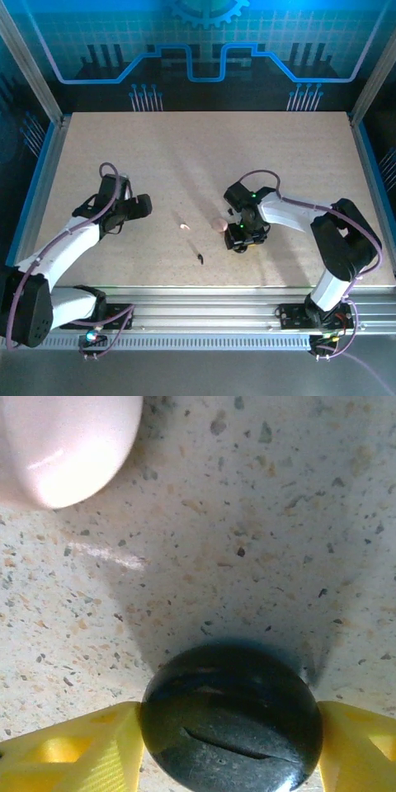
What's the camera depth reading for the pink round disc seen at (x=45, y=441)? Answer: 55 mm.
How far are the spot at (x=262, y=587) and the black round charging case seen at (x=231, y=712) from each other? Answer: 31 mm.
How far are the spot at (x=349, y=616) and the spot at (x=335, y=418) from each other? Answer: 44 mm.
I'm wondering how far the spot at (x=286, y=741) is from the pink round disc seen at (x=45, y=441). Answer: 77 mm.
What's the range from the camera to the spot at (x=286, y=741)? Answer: 74 mm.
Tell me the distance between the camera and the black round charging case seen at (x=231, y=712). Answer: 74 mm.
